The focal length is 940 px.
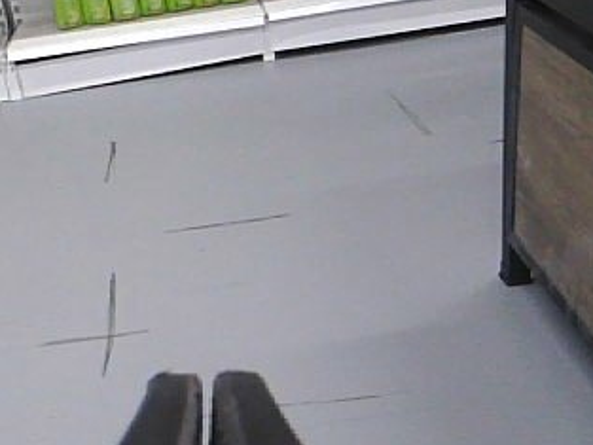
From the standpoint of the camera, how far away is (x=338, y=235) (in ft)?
6.973

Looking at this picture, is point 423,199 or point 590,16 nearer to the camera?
point 590,16

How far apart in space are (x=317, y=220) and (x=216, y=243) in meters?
0.243

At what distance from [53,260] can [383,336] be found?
82.1cm

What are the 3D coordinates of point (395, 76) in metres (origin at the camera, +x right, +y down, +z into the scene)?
(0.307, -0.462, 3.011)

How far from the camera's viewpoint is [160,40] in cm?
321.8

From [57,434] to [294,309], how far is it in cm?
52.9

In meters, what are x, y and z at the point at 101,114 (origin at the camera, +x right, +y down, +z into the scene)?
(-0.634, -0.350, 2.992)

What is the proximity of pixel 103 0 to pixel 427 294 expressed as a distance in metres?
1.965

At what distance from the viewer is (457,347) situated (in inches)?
67.80

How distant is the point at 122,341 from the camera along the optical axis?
1.820 meters

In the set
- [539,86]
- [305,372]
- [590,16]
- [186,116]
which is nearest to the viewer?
[590,16]

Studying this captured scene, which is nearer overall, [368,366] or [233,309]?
[368,366]

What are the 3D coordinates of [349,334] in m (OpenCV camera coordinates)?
(0.097, 0.211, 1.784)

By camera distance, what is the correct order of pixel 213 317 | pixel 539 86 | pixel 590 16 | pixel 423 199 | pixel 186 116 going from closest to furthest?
pixel 590 16 < pixel 539 86 < pixel 213 317 < pixel 423 199 < pixel 186 116

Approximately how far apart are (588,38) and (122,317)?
1037 millimetres

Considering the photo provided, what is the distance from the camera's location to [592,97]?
1.377 m

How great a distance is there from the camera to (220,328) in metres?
1.838

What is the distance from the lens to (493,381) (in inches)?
64.12

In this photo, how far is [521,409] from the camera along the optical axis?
156.1 centimetres

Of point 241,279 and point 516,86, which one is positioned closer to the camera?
point 516,86

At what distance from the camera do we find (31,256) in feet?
7.112

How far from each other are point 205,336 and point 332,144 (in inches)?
36.15
